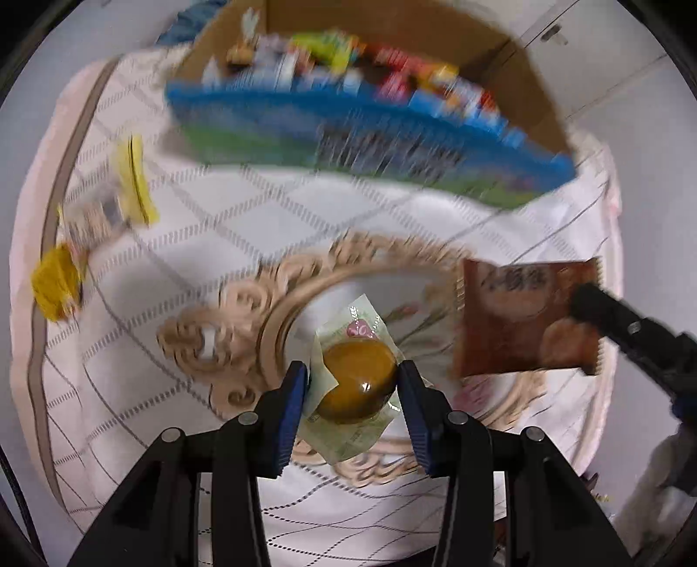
- The spot at pixel (411, 73) — depth, in cm? Just the number.
= 20
- The spot at pixel (164, 244) — depth, in cm? Just the number.
= 19
- The spot at pixel (240, 195) — depth, in cm? Just the number.
= 22
